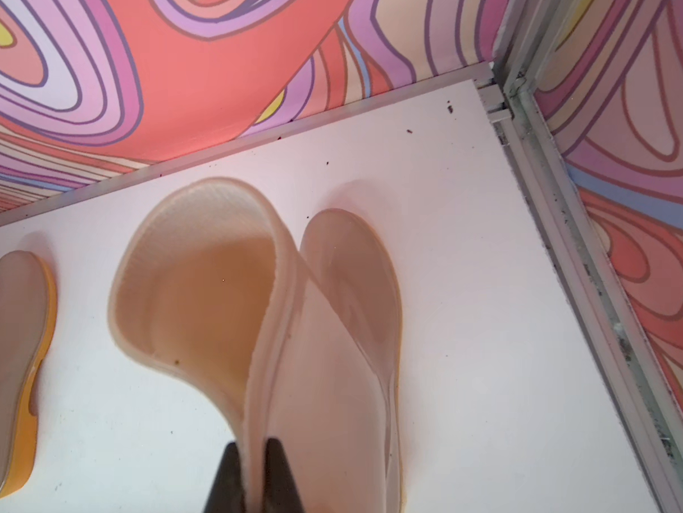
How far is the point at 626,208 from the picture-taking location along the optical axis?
14.39 inches

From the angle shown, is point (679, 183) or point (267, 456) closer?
point (267, 456)

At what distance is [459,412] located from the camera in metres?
0.332

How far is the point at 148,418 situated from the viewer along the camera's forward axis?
0.342 meters

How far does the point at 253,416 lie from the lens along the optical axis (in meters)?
0.084

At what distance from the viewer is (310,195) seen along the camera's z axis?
1.296 feet

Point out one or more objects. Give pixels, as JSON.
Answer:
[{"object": "lone beige boot", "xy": [203, 289]}]

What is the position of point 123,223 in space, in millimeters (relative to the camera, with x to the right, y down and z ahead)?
(-260, -37, 406)

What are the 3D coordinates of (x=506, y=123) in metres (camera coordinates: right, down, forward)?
(0.157, -0.124, 0.420)

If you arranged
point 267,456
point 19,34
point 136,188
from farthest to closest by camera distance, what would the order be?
point 136,188
point 19,34
point 267,456

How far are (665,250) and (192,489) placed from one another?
0.415 m

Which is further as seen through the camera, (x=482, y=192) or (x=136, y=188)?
(x=136, y=188)

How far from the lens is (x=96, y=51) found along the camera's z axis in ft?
1.000

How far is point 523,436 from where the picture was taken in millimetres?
325

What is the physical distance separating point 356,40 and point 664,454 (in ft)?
1.315

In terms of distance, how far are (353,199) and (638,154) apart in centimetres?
21.4

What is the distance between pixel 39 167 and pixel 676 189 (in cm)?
60.8

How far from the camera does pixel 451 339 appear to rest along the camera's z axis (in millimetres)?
348
